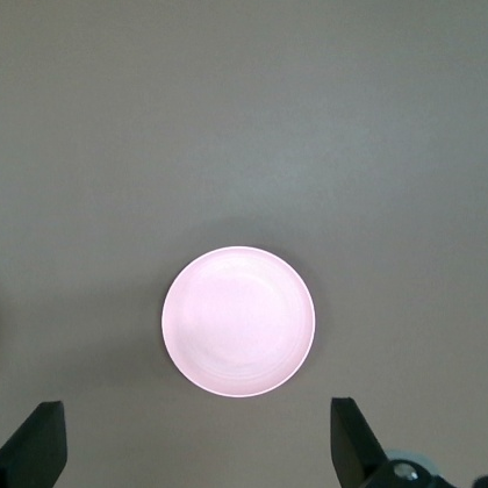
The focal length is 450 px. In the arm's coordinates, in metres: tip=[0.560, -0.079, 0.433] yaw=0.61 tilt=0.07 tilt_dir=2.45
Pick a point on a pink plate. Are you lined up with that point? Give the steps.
Pink plate: at (239, 317)
Spot straight below the gripper: (223, 274)
Offset right in the image ≈ 0.021 m
Offset up in the image ≈ -0.059 m
Image right, in the arm's axes = (cos(yaw), sin(yaw)) = (cos(0.61), sin(0.61)) = (0.820, 0.573)
Image up, in the arm's axes = (-sin(yaw), cos(yaw)) = (-0.573, 0.820)
Move = offset right · image right + offset up · image up = 0.021 · (0.820, 0.573) + (-0.059) · (-0.573, 0.820) = (0.051, -0.036) m
Goal = tip + move = (0.560, -0.079) + (0.051, -0.036) = (0.611, -0.115) m
Distance to move = √(0.051² + (-0.036)²) = 0.062 m
Lined up (within 0.02 m)? 0.062 ≥ 0.02, so no
